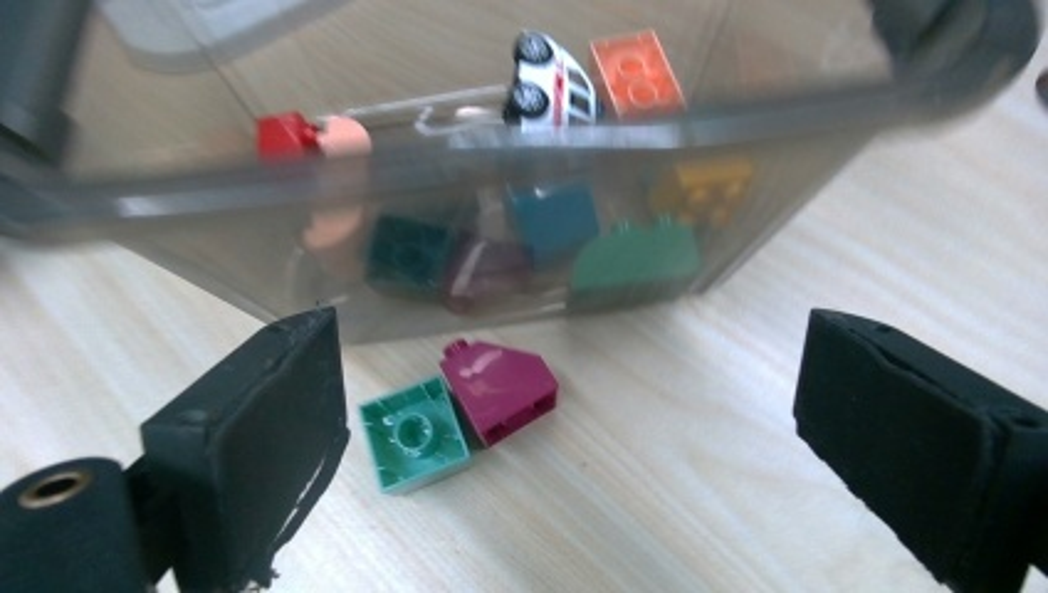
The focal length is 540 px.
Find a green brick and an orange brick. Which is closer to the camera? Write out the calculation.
Green brick: at (414, 436), depth ≈ 19.2 cm
Orange brick: at (636, 72), depth ≈ 24.6 cm
Depths: 19.2 < 24.6
Closer to the camera: green brick
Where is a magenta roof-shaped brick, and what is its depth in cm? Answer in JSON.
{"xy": [500, 391], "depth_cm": 18.1}
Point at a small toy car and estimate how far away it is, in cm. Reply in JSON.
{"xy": [552, 77], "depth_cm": 22.1}
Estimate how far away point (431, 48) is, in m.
0.292
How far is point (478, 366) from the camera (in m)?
0.185
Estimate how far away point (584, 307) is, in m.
0.221
